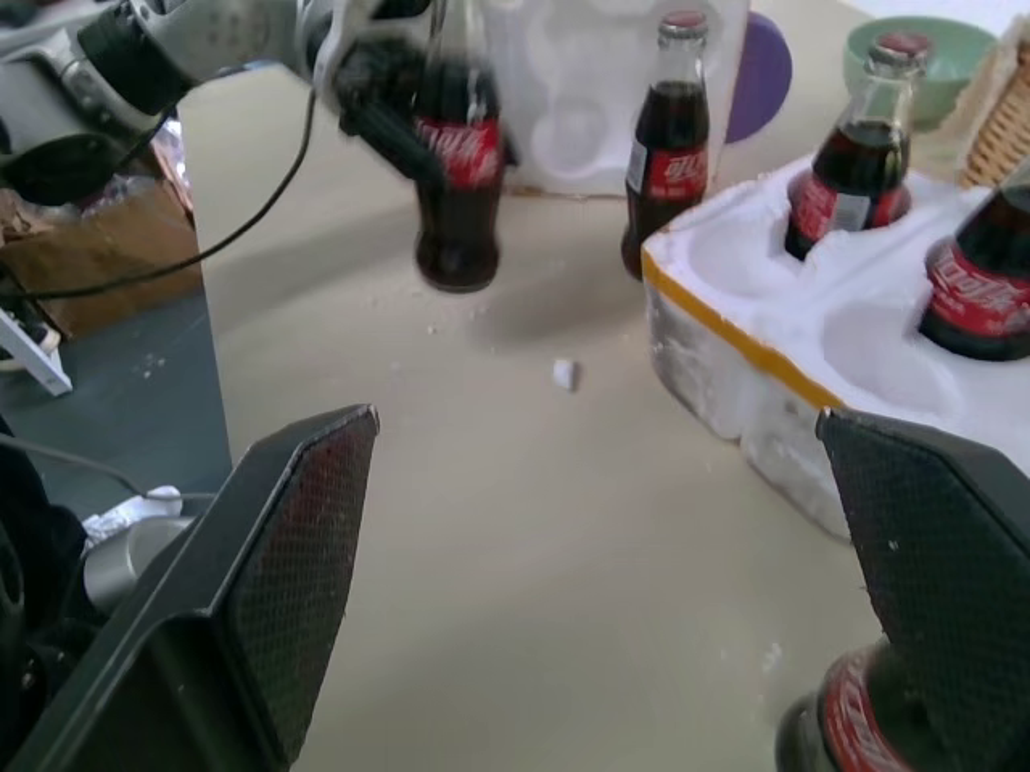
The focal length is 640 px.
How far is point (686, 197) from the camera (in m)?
0.413
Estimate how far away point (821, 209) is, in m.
0.342
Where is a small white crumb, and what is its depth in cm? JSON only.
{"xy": [567, 370], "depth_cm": 42.9}
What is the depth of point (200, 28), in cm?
33.4
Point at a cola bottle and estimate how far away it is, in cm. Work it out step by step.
Pixel: (667, 176)
Endpoints: (635, 143), (707, 148)
Size in the image = sqrt((707 - 635)^2 + (148 - 143)^2) = 72 px
Actual size: about 4.6 cm
Distance from the camera = focal length * actual size / size in the image = 640 * 4.6 / 72 = 40.9 cm
